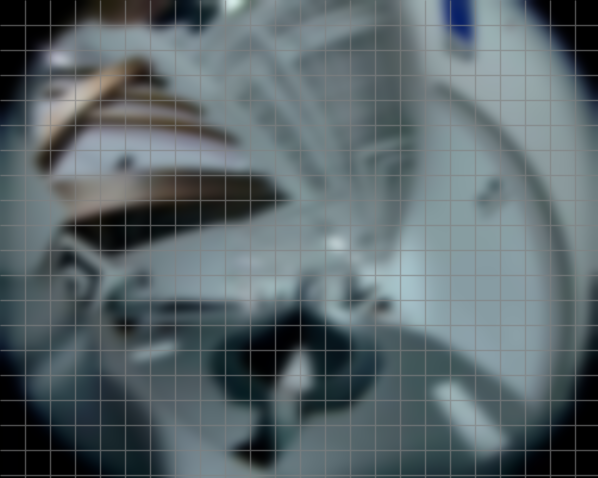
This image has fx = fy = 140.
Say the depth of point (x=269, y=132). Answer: Approximately 1.08 meters.
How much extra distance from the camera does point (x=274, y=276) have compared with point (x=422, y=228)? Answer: 2.69 meters farther.
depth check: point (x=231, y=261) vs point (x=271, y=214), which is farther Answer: It's point (x=231, y=261).
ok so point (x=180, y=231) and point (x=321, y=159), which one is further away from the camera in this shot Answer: The farther one is point (x=180, y=231).
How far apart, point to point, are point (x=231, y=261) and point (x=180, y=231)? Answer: They're about 2.08 meters apart.
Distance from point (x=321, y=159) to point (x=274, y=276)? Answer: I get 3.44 meters.
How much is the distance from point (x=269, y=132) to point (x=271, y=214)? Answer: Roughly 1.09 meters.
